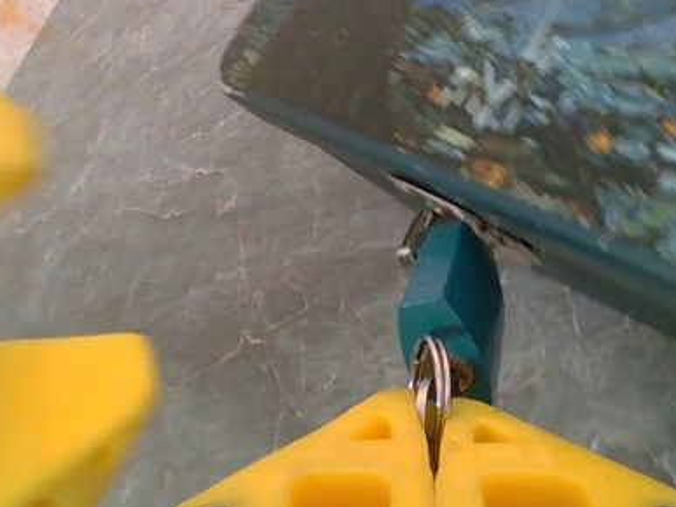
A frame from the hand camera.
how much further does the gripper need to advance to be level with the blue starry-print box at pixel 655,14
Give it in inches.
1.3in

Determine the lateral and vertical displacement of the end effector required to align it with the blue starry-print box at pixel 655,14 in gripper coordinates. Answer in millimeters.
31mm right, then 50mm up

